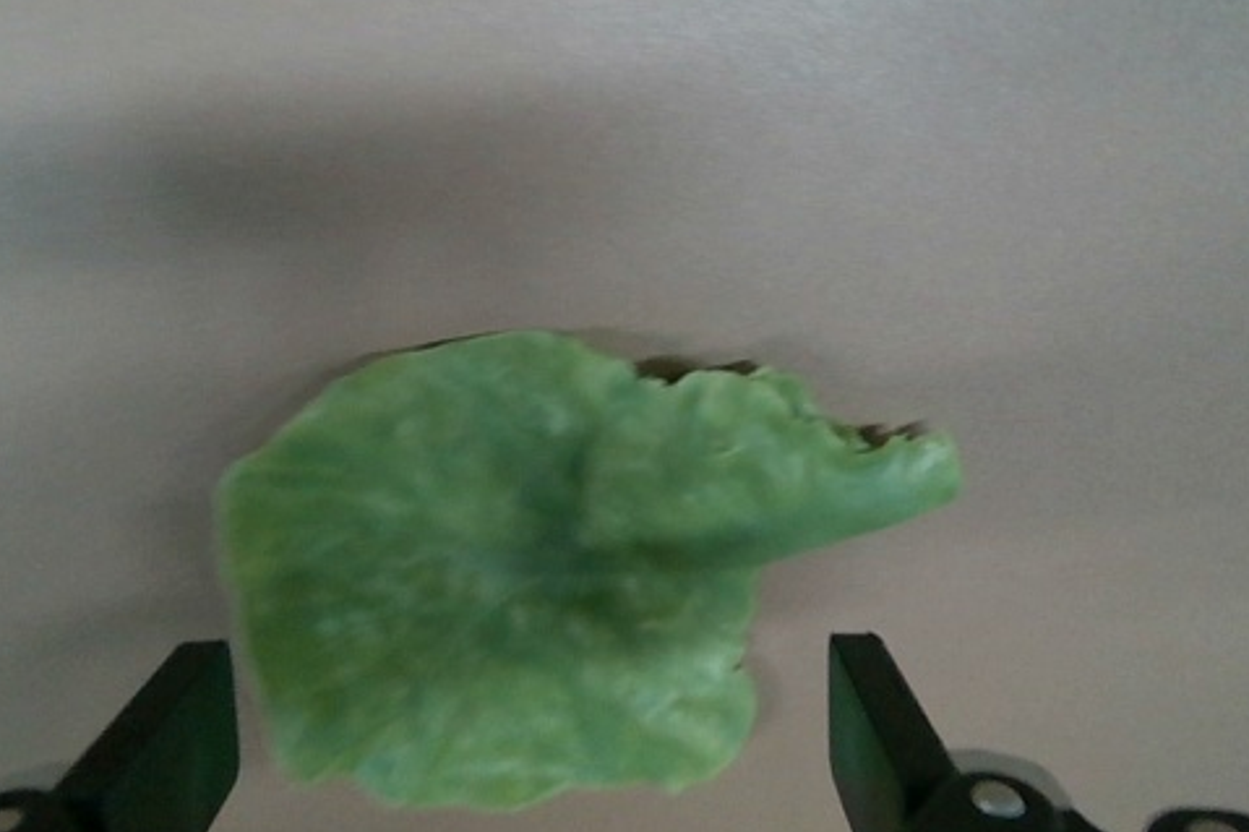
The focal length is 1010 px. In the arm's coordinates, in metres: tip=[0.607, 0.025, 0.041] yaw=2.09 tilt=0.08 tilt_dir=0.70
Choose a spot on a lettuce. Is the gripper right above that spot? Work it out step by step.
Lettuce: at (494, 554)
Where the gripper would land: (542, 534)
Error right in the image: about -0.010 m
Error up in the image: about -0.005 m
Image right, in the arm's axes = (cos(yaw), sin(yaw)) = (cos(2.09), sin(2.09)) = (-0.496, 0.868)
Image up, in the arm's axes = (-sin(yaw), cos(yaw)) = (-0.868, -0.496)
Move = error right * image right + error up * image up = -0.010 * (-0.496, 0.868) + (-0.005) * (-0.868, -0.496) = (0.009, -0.006) m
Target = tip + move = (0.607, 0.025) + (0.009, -0.006) = (0.616, 0.019) m
Length of the move = sqrt(0.009^2 + (-0.006)^2) = 0.011 m
Lined up (within 0.02 m)? 0.011 < 0.02, so yes
